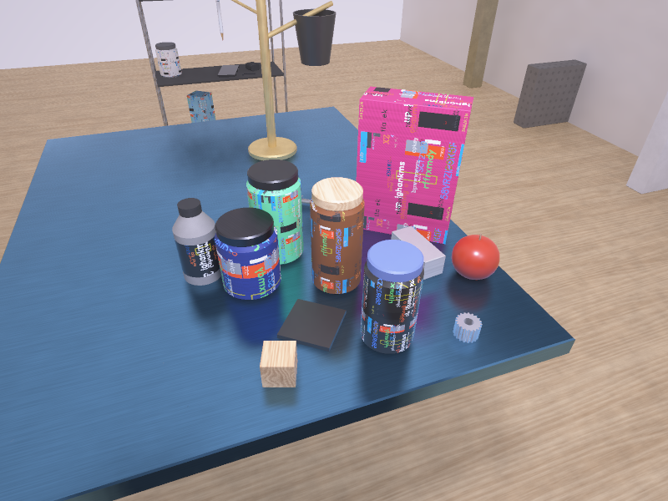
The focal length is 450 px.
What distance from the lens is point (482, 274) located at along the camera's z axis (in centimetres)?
62.9

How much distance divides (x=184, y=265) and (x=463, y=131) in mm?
430

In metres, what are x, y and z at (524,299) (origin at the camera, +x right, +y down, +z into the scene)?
(0.267, 0.068, 0.627)

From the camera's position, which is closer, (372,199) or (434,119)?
(434,119)

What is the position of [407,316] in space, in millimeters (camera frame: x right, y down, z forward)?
(84, 75, 509)

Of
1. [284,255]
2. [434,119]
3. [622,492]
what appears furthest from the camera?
[622,492]

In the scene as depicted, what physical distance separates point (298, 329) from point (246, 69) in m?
1.653

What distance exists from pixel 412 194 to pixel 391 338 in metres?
0.262

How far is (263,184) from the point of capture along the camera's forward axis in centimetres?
60.0

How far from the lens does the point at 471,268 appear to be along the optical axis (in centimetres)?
62.7

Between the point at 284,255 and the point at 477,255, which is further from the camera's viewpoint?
the point at 284,255

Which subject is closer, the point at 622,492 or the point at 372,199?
the point at 372,199

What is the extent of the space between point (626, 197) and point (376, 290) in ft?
7.540

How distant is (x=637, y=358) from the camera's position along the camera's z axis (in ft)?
4.714

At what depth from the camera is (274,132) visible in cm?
97.8

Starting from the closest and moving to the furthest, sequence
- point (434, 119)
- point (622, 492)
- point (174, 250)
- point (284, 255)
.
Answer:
1. point (434, 119)
2. point (284, 255)
3. point (174, 250)
4. point (622, 492)

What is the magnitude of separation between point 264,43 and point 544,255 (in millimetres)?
1483

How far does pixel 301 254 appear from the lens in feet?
2.321

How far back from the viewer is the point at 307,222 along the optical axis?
78.0cm

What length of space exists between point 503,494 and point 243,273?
36.56 inches

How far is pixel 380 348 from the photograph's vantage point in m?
0.538

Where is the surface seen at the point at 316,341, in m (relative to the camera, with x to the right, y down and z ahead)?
(-0.021, 0.113, 0.554)

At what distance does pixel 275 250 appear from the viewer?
59.8 cm
